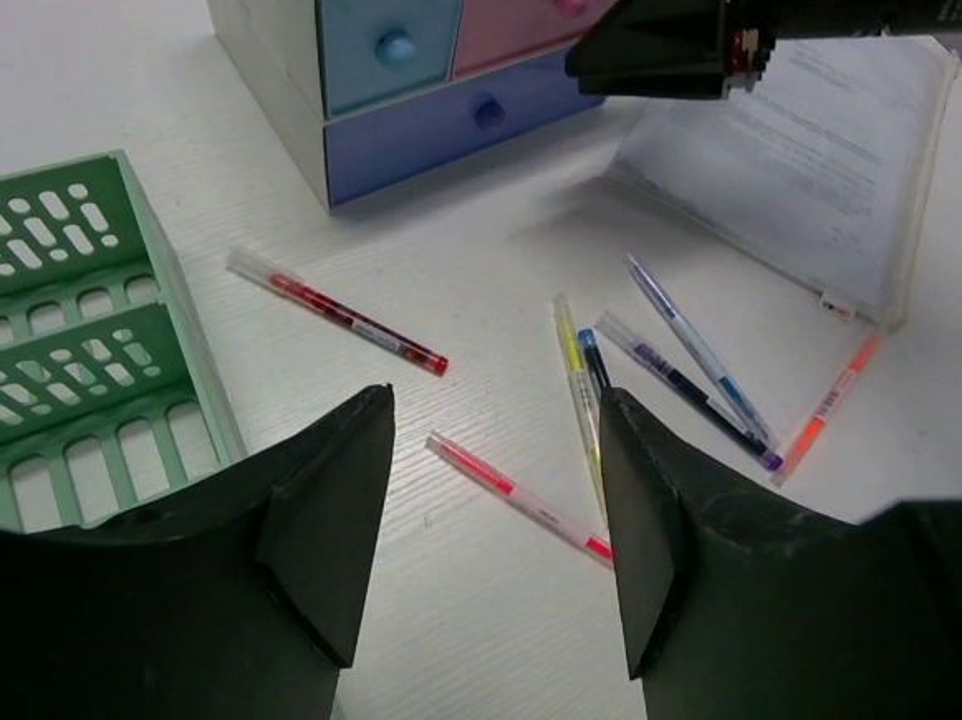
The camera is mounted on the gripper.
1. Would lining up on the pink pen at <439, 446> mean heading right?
No.
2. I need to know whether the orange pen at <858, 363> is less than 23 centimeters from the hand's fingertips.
No.
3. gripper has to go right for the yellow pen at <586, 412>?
Yes.
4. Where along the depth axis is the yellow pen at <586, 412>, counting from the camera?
37.7 centimeters.
